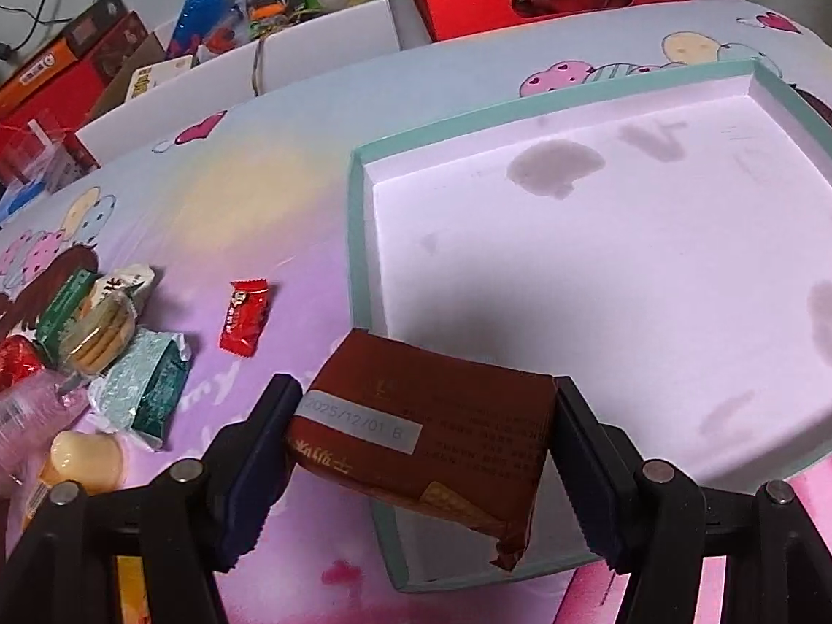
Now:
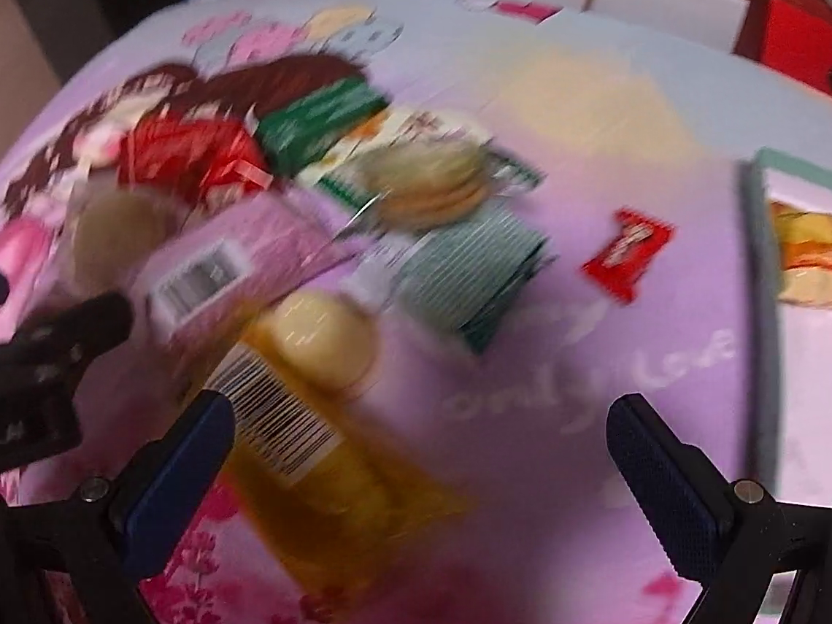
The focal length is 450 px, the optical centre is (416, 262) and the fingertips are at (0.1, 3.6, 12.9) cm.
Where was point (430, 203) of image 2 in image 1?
[94, 353]
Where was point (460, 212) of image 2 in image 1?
[115, 349]
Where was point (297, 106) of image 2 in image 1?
[52, 304]
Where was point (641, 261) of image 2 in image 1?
[248, 319]
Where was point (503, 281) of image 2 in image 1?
[150, 384]
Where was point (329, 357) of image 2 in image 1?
[80, 472]
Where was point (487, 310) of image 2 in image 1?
[148, 408]
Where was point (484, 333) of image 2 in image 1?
[160, 423]
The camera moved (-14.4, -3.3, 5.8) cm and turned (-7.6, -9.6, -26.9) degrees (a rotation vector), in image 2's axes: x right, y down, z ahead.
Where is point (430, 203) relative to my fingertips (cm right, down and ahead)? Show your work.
In image 1: (94, 353)
Lens distortion: too large to triangulate
Depth ≈ 16.7 cm
Right of the camera = (x − centre x) × depth ÷ focal length = (430 − 416) × 16.7 ÷ 450 = 0.5 cm
Down from the camera = (y − centre y) × depth ÷ focal length = (203 − 262) × 16.7 ÷ 450 = -2.2 cm
From the fingertips = (right, down, depth) − fingertips = (0.5, -2.2, 16.7) − (0.1, 3.6, 12.9) = (0.4, -5.8, 3.8) cm
Between the fingers? no
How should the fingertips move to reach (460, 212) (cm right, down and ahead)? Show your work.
In image 1: (115, 349)
Lens distortion: too large to triangulate
Depth ≈ 17.2 cm
Right of the camera = (x − centre x) × depth ÷ focal length = (460 − 416) × 17.2 ÷ 450 = 1.7 cm
Down from the camera = (y − centre y) × depth ÷ focal length = (212 − 262) × 17.2 ÷ 450 = -1.9 cm
From the fingertips = (right, down, depth) − fingertips = (1.7, -1.9, 17.2) − (0.1, 3.6, 12.9) = (1.6, -5.5, 4.3) cm
Between the fingers? no
